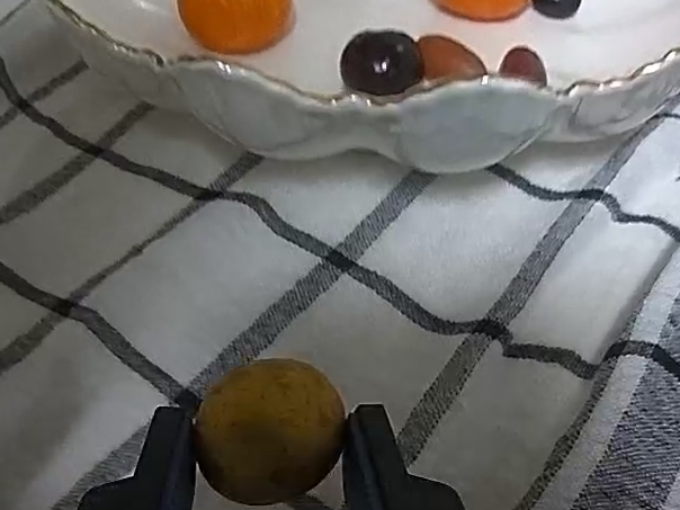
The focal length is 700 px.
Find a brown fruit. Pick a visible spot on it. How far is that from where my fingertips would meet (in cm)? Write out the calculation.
Where the fingertips would meet: at (274, 429), depth: about 12.9 cm
Brown fruit: at (273, 417), depth: about 11.3 cm
Forward = object depth - fingertip depth = 11.3 - 12.9 = -1.6 cm
Right of the fingertips: about 0.0 cm
Down from the fingertips: about -0.7 cm
Distance = sqrt(forward^2 + right^2 + down^2) = sqrt((-1.6)^2 + 0.0^2 + (-0.7)^2) = 1.7 cm
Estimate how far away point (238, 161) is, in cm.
24.0
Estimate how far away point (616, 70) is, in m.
0.226
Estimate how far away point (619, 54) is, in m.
0.233
